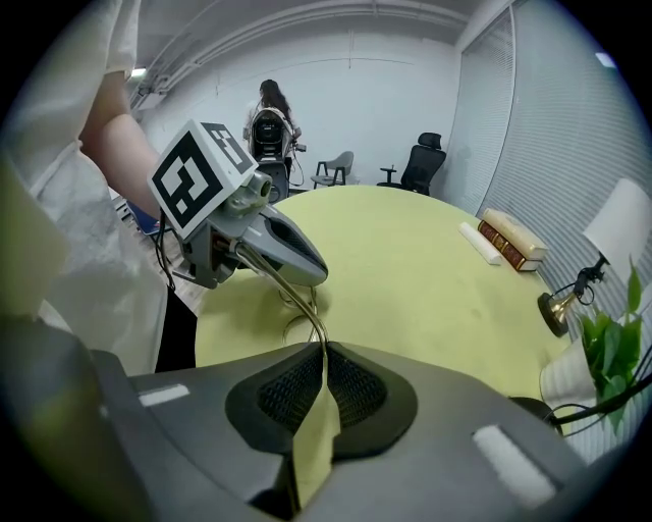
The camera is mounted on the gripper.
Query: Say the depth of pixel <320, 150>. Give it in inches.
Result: It's 81.6 inches away.
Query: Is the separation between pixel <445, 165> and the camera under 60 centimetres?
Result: nope
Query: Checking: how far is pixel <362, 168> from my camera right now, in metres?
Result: Roughly 2.066 metres from the viewpoint.
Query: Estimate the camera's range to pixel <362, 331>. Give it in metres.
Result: 0.180 metres or so.
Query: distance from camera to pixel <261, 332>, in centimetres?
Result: It's about 17.3 centimetres away.
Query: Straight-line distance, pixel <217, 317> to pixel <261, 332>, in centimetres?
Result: Best guess: 7.2 centimetres.
